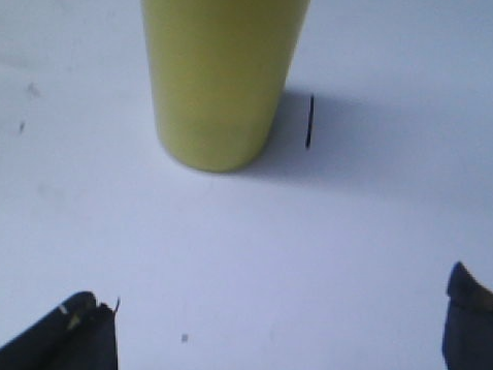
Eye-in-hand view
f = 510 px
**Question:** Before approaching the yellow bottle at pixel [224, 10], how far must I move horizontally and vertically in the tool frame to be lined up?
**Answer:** left 0.016m, up 0.066m

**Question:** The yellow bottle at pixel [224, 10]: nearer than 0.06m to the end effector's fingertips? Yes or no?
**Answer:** no

